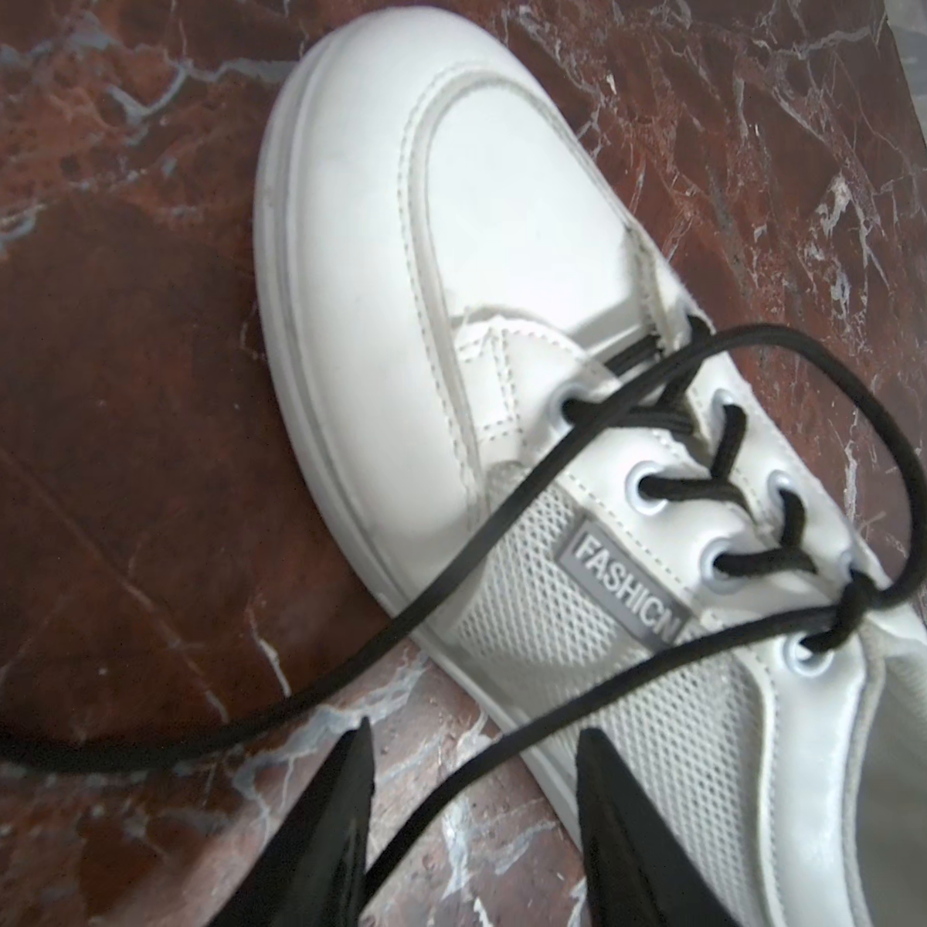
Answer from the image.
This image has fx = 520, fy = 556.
**Question:** Of the two ends of the x-interval covering the shoe at (x=470, y=294) and the knot at (x=860, y=593), which, left or right, is set by the knot at (x=860, y=593)?
**Answer:** right

**Question:** In the camera image, is it false that the knot at (x=860, y=593) isn't on the shoe at (x=470, y=294)'s right?
**Answer:** yes

**Question:** Working up from the photo's lower edge, would the shoe at (x=470, y=294) be met sooner than the knot at (x=860, y=593)?
**Answer:** no

**Question:** Sweeping upward from the bottom border of the picture, would the shoe at (x=470, y=294) be reached after the knot at (x=860, y=593)?
**Answer:** yes

